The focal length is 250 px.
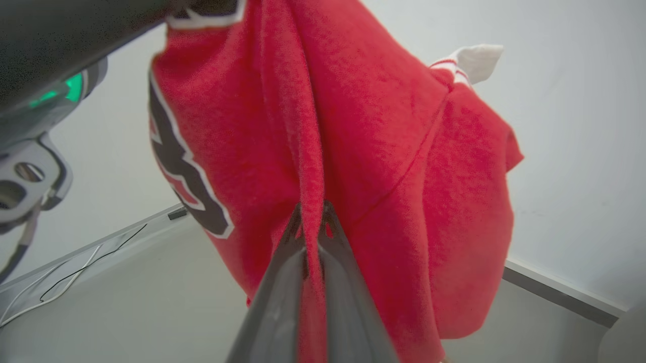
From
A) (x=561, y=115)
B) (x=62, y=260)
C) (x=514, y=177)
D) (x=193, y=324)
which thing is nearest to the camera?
(x=561, y=115)

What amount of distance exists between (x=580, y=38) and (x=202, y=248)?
977 millimetres

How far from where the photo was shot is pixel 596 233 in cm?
43.3

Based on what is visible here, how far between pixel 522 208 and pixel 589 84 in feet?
0.817

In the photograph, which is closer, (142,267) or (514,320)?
(514,320)

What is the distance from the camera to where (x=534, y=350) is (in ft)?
1.557

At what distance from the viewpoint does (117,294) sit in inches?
25.01

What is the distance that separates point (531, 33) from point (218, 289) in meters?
0.858

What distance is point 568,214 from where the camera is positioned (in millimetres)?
454

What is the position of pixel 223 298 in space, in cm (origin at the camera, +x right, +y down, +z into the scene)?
(-26.2, 25.3, 63.1)

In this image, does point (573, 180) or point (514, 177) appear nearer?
point (573, 180)

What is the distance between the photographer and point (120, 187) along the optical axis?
27.64 inches

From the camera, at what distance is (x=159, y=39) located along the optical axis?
0.631 m

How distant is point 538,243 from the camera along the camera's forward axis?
0.513 metres

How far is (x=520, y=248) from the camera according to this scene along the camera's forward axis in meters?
0.545

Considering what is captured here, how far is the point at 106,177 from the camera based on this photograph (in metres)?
0.672

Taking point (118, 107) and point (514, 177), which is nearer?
point (514, 177)

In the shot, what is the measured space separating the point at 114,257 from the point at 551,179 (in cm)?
115.6

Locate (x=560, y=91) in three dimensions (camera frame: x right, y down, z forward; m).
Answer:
(0.398, -0.186, 0.390)

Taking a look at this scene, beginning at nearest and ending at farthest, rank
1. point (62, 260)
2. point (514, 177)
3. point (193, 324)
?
1. point (514, 177)
2. point (193, 324)
3. point (62, 260)

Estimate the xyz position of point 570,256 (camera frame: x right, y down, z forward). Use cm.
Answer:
(50.8, 11.5, 48.1)

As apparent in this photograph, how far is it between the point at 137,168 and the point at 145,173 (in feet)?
0.081

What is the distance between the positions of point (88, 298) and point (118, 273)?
91mm
